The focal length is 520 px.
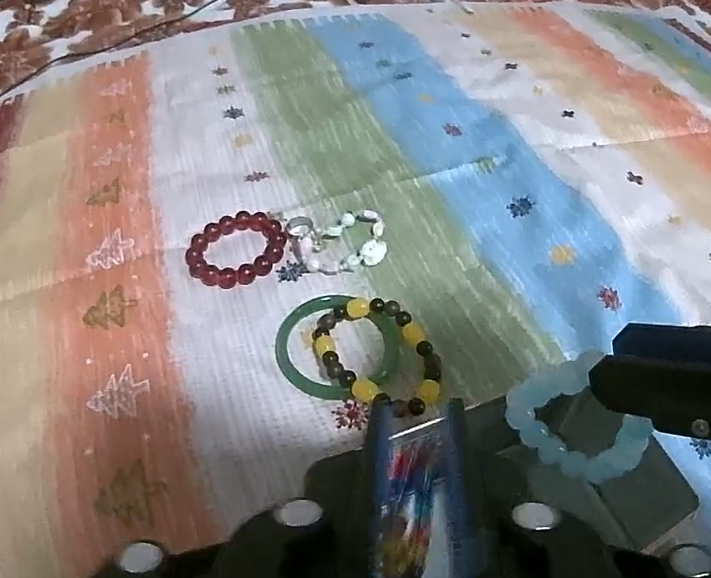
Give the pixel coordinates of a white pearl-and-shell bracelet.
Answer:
[342,245]

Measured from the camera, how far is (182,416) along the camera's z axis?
277 mm

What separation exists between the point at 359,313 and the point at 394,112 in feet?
0.859

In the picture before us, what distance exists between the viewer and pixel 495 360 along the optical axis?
306 mm

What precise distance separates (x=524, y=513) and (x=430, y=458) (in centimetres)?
4.7

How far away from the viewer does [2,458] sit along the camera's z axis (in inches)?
9.92

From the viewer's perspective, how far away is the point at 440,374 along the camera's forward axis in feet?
0.970

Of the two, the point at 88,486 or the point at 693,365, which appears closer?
the point at 693,365

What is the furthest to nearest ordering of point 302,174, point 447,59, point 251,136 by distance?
point 447,59 > point 251,136 > point 302,174

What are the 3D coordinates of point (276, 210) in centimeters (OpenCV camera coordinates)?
(-6.3, -6.2, 40.2)

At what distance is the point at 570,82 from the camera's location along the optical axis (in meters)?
0.563

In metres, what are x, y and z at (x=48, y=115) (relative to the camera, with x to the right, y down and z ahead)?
(-0.382, -0.209, 0.526)

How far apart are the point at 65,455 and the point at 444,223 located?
0.311 metres

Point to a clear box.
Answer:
[418, 543]

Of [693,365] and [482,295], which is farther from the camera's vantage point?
[482,295]

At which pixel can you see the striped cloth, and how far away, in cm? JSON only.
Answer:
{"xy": [575, 175], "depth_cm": 43.0}

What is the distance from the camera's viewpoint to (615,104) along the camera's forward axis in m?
0.533

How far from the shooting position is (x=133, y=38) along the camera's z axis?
2.150 ft

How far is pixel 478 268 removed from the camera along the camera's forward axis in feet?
1.177

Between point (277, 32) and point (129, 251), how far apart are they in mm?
425

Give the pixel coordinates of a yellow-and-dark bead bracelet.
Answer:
(382, 356)

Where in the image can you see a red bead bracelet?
[237,249]

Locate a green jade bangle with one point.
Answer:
(338,360)
